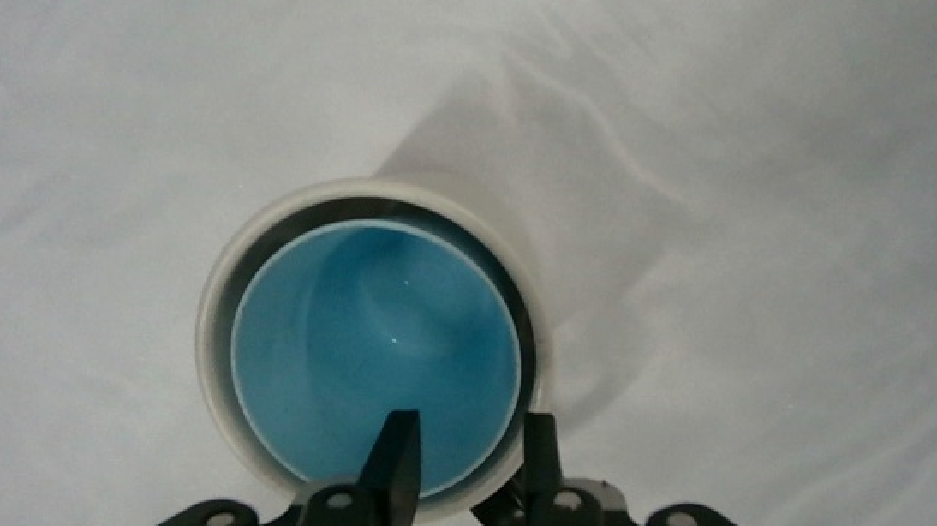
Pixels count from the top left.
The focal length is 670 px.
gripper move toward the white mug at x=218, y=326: 0.066 meters to the left, 0.036 meters up, 0.012 meters forward
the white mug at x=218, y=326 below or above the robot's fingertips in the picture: above
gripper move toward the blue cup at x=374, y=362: 0.036 meters to the left, 0.012 meters up, 0.062 meters forward
